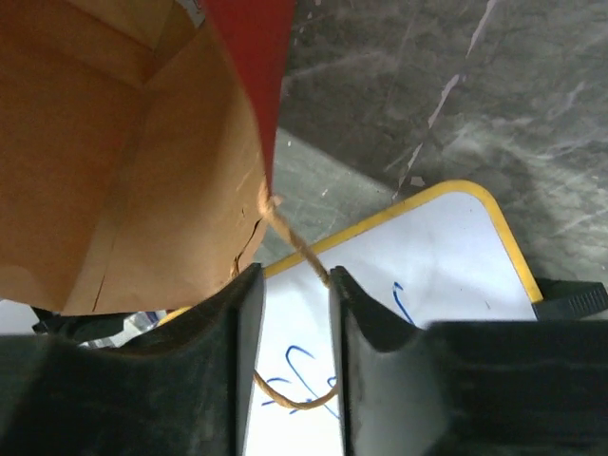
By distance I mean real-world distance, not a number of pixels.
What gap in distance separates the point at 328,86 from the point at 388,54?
47 millimetres

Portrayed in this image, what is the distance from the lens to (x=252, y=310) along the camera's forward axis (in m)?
0.095

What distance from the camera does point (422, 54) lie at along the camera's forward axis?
20.4 centimetres

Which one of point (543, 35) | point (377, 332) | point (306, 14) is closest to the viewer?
point (377, 332)

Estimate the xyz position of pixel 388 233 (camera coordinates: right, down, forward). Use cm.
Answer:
(4.0, 0.4, 19.4)

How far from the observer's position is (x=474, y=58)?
18.8 cm

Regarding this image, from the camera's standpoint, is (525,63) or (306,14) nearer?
(525,63)

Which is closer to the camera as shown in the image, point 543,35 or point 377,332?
point 377,332

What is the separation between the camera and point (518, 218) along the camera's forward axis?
0.201 m

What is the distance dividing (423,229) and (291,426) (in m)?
0.136

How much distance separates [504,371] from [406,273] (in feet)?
0.547

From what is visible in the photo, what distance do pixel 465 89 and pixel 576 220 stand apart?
8.6 centimetres

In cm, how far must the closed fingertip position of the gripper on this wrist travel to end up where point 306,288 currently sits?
5.9

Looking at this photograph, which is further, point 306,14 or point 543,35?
point 306,14

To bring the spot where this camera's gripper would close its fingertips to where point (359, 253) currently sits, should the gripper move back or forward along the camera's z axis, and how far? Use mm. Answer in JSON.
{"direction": "forward", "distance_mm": 48}

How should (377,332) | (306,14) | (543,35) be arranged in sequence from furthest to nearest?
1. (306,14)
2. (543,35)
3. (377,332)

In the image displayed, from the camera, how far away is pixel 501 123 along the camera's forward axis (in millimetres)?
190

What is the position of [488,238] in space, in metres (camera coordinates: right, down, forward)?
(0.088, 0.007, 0.184)

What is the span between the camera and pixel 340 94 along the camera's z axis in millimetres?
244

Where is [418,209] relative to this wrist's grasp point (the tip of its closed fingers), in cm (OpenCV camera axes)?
(5.8, -2.5, 4.0)

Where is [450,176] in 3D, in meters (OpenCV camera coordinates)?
(0.081, -0.028, 0.216)

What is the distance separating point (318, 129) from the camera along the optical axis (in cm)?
26.4

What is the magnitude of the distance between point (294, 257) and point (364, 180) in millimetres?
83

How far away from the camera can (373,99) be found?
23.0 centimetres

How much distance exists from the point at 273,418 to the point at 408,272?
117 millimetres

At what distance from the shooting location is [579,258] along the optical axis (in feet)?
0.618

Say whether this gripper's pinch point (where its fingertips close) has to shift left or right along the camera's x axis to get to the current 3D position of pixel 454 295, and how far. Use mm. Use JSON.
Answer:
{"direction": "right", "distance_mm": 76}
